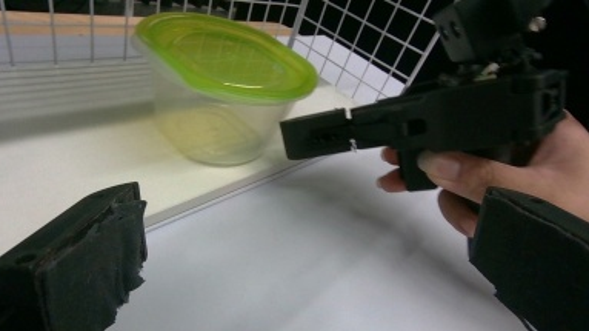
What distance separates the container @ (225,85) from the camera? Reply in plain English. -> The container @ (225,85) sits 16.9 centimeters from the camera.
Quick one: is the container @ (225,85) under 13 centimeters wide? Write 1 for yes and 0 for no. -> 1
